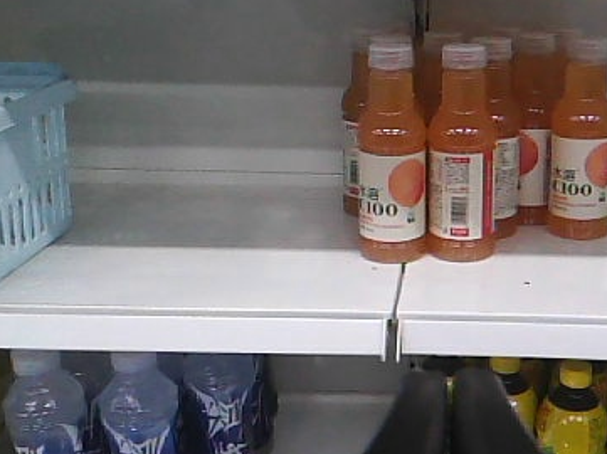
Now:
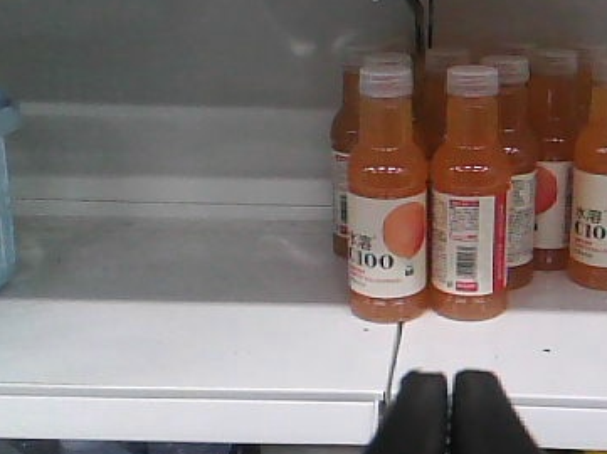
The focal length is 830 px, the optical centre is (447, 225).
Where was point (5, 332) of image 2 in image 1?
[69, 269]
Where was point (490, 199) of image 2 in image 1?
[479, 156]
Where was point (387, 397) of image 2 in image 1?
[394, 319]
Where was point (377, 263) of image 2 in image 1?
[383, 211]
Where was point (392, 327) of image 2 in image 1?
[396, 266]
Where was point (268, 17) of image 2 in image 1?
[285, 6]
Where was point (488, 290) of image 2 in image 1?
[478, 235]
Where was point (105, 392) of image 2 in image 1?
[159, 312]
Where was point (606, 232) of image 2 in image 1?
[579, 189]
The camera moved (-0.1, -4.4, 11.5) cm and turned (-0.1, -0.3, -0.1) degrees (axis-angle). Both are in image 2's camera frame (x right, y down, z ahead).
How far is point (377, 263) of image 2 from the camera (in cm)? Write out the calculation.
Match in image 1: (383, 211)
Lens distortion: small
With the camera's turn undone = (383, 211) rotated by (0.1, 0.3, 0.1) degrees = (387, 209)
Shift in y = 209 − 263 = -54 px
Pixels from centre = 209 − 225 = -16 px
Depth = (focal length × move down − pixels from centre × move ahead) / shift = (830 × (-4.4) − (-16) × 11.5) / (-54) = (-3652 − (-184)) / (-54) = -3468 / (-54) = 64.2 cm
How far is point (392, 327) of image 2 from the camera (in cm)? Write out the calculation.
Match in image 1: (396, 266)
Lens distortion: small
With the camera's turn undone = (396, 266) rotated by (0.1, 0.3, 0.1) degrees = (400, 264)
Shift in y = 264 − 327 = -63 px
Pixels from centre = 264 − 225 = 39 px
Depth = (focal length × move down − pixels from centre × move ahead) / shift = (830 × (-4.4) − 39 × 11.5) / (-63) = (-3652 − 448.5) / (-63) = -4100.5 / (-63) = 65.1 cm
